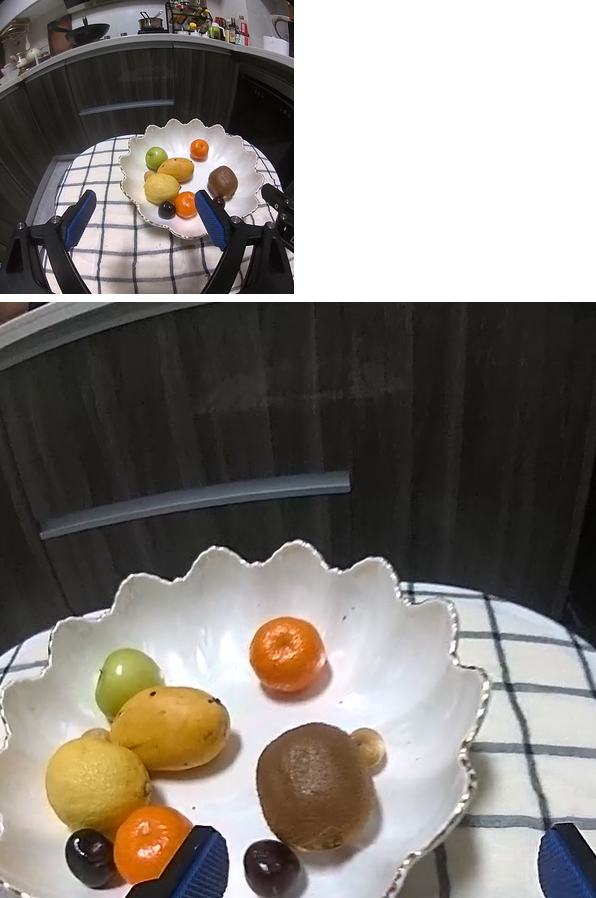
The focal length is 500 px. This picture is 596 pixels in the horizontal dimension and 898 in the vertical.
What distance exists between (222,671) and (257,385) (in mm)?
534

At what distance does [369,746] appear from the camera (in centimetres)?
25.7

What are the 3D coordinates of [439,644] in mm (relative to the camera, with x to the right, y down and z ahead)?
(79, 24, 269)

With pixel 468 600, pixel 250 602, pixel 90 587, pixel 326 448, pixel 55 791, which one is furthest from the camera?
pixel 90 587

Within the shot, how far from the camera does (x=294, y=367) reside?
2.297 ft

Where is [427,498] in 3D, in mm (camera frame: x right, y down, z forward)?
(212, -177, 807)

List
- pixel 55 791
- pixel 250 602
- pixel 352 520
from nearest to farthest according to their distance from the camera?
pixel 55 791 < pixel 250 602 < pixel 352 520

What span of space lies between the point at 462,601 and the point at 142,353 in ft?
2.058

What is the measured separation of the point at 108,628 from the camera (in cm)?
34.2

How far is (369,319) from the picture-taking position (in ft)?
2.116

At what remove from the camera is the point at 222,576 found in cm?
36.3

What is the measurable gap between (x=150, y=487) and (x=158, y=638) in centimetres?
54.7

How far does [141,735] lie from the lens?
26.5 cm

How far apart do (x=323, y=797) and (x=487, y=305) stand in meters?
0.715

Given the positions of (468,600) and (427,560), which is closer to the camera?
(468,600)

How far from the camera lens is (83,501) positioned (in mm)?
842

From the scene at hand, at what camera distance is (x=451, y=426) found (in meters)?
0.730

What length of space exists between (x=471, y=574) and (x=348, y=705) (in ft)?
2.158

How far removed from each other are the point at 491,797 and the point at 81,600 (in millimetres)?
918

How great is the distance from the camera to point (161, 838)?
21.0cm

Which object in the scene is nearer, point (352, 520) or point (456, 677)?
point (456, 677)

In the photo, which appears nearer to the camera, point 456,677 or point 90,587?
point 456,677

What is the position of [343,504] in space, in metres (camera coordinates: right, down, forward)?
(0.072, -0.162, 0.827)
